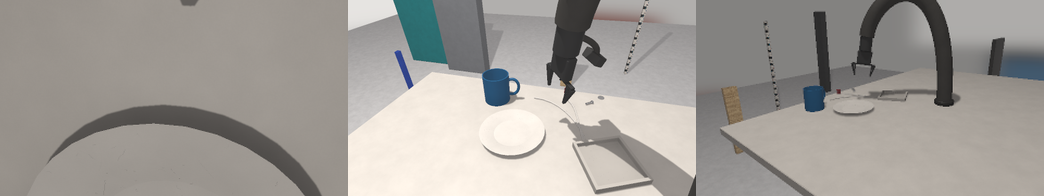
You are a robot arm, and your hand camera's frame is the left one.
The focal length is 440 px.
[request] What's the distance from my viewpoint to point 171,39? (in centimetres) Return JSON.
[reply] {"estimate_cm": 22.4}
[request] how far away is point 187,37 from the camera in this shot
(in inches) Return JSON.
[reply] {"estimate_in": 8.7}
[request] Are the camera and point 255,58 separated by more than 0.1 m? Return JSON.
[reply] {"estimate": true}
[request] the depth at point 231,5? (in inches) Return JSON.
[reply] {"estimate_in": 8.3}
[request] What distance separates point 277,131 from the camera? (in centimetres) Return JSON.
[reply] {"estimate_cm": 22.8}
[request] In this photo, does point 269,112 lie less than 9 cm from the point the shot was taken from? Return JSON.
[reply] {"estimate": false}
